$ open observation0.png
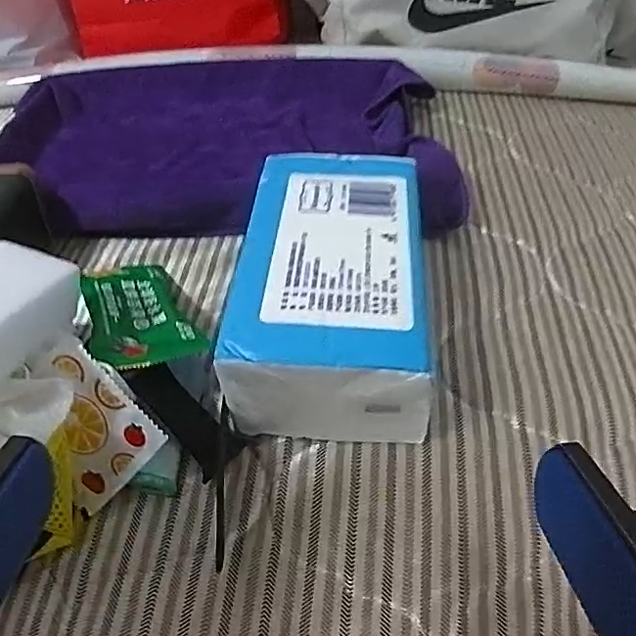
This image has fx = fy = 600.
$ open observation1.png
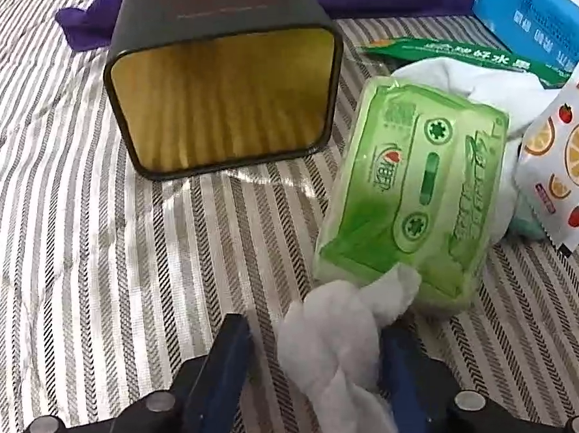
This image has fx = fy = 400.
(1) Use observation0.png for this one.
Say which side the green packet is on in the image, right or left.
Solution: left
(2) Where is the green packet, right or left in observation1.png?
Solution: right
